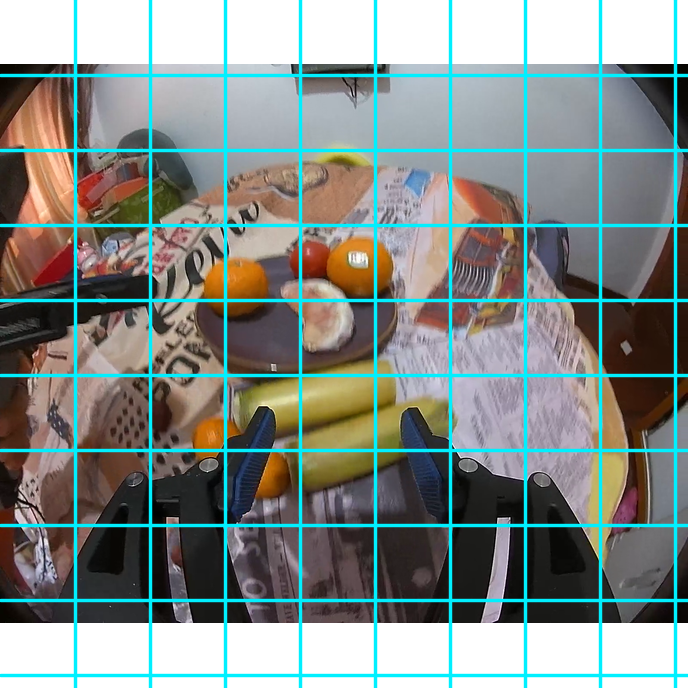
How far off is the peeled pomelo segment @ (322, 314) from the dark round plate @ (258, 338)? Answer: roughly 60 mm
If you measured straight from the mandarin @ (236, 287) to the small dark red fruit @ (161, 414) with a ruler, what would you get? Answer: About 128 mm, straight-line.
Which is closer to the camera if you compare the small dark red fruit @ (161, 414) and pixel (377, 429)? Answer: Pixel (377, 429), it seems.
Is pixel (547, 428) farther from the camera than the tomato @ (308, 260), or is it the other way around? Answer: The tomato @ (308, 260), by depth.
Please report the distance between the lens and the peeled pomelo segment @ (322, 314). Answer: Its depth is about 227 mm.
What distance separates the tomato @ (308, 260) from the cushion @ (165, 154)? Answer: Approximately 1481 mm.
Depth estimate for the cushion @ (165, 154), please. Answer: Estimated at 927 mm.
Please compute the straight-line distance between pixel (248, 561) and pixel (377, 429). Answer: Estimated: 121 mm.
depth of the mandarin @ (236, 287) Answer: Maybe 220 mm.
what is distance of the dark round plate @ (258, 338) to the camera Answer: Roughly 224 mm from the viewpoint.
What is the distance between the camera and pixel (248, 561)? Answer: 119 mm or so.
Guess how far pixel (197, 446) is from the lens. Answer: 151 mm from the camera.
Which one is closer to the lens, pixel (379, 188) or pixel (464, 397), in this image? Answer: That would be pixel (464, 397).
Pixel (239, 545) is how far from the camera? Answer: It's 125 mm away.
